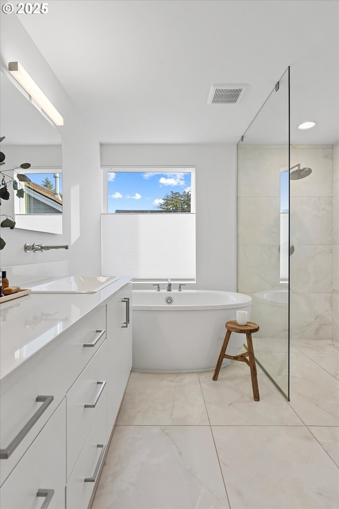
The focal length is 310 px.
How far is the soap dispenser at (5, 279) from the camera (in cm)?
135.0
